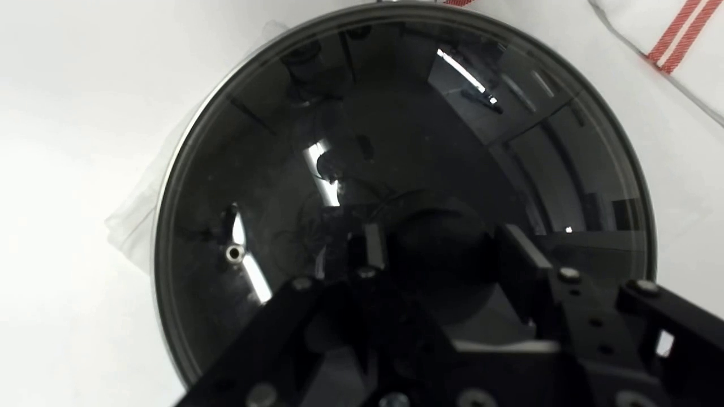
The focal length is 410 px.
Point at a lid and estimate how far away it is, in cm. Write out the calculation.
Location: (405, 117)
Edge pixels: (159, 209), (631, 148)
Apparent size = √((631 - 159)² + (209 - 148)²) = 476 px
Real size ≈ 23.6 cm
Distance from the camera = focal length · real size / apparent size = 410 · 23.6 / 476 = 20.3 cm
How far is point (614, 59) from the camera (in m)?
0.331
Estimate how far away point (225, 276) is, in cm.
21.1
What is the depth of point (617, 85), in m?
0.331
